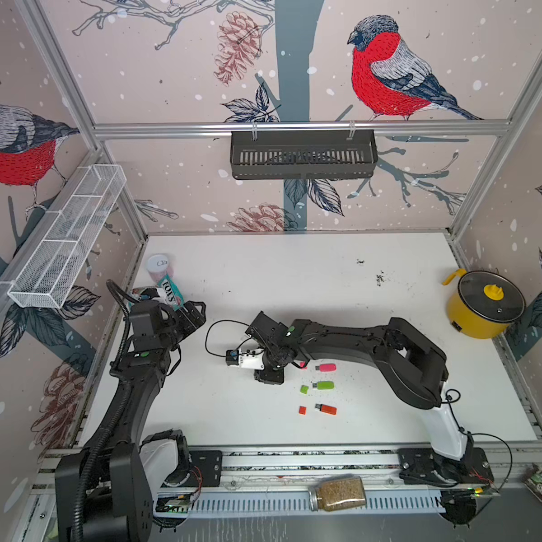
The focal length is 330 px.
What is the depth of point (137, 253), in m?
1.247
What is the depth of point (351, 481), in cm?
68.8
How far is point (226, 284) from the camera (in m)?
1.104
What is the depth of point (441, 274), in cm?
110.8
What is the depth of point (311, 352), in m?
0.644
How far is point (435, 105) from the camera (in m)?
0.930
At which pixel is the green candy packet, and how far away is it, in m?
(177, 294), 1.036 m
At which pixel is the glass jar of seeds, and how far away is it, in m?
(338, 493), 0.677 m
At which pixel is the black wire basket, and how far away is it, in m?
(290, 154), 1.081 m
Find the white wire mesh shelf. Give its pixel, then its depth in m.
(66, 235), 0.800 m
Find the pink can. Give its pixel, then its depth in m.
(159, 266), 1.075 m
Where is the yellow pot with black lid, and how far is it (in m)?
(483, 304), 0.925 m
